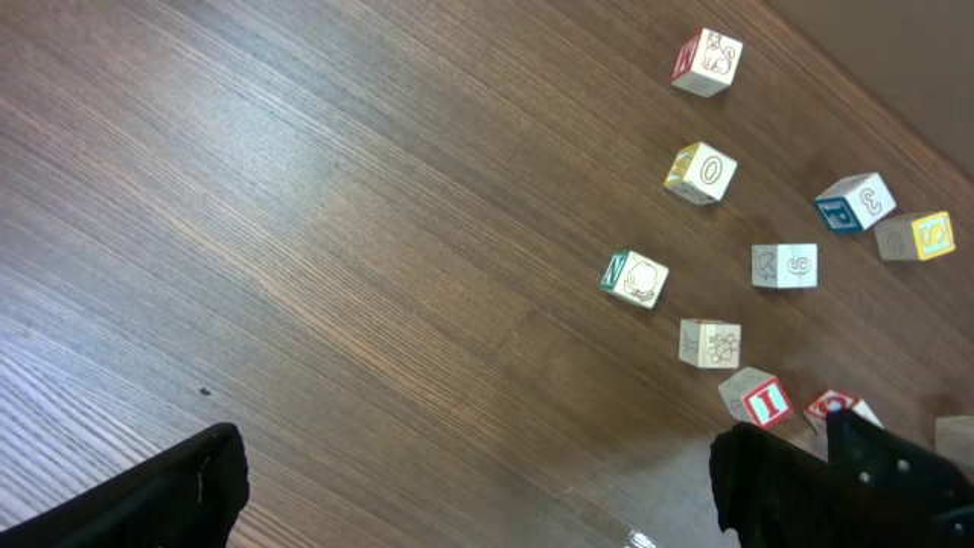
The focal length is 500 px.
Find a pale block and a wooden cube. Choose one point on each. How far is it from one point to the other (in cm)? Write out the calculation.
Pale block: at (633, 279), depth: about 32.8 cm
Wooden cube: at (708, 60), depth: about 32.9 cm
Gap in the image plane: about 15.6 cm
Depth gap = 32.9 - 32.8 = 0.1 cm
Total distance = sqrt(gap in the image plane^2 + depth gap^2) = sqrt(15.6^2 + 0.1^2) = 15.6 cm
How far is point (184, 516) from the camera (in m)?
0.078
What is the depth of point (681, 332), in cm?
36.3
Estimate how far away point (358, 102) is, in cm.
33.4
